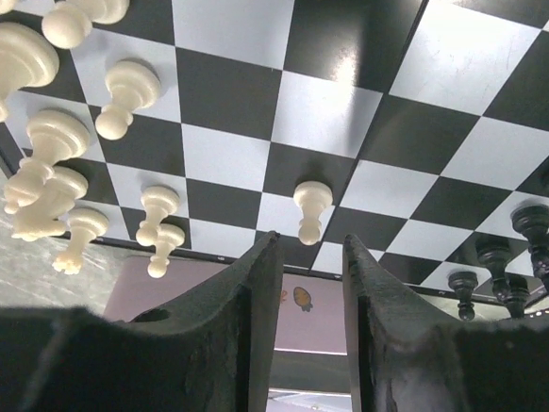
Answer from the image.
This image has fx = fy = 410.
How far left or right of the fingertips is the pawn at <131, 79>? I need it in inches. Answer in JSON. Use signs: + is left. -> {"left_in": 2.1}
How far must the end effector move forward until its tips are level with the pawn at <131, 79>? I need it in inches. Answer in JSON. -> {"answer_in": 0.8}
